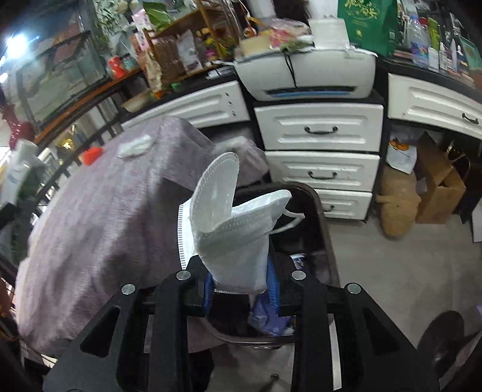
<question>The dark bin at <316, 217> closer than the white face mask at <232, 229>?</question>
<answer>no</answer>
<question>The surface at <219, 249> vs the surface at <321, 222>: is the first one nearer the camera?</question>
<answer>yes</answer>
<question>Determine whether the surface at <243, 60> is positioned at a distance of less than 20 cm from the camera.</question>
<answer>no</answer>
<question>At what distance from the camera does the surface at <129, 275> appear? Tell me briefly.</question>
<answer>Around 15.7 cm.</answer>
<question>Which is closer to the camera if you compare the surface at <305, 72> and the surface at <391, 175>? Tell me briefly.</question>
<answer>I'd say the surface at <305, 72>.</answer>
